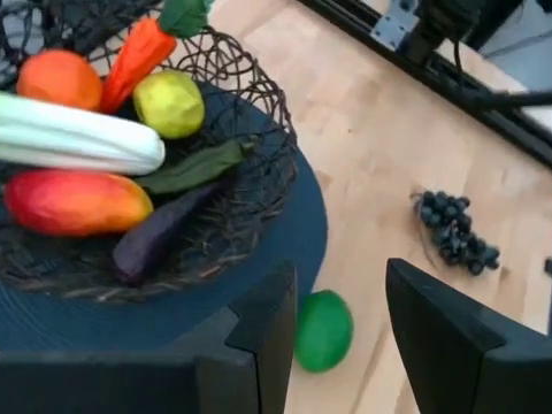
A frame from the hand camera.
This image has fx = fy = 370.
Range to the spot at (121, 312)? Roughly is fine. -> 37 centimeters
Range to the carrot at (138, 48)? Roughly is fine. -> 39 centimeters
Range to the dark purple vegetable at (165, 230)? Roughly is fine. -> 35 centimeters
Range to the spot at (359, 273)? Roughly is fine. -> 46 centimeters
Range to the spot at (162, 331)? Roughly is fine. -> 37 centimeters
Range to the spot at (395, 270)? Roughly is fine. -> 9 centimeters
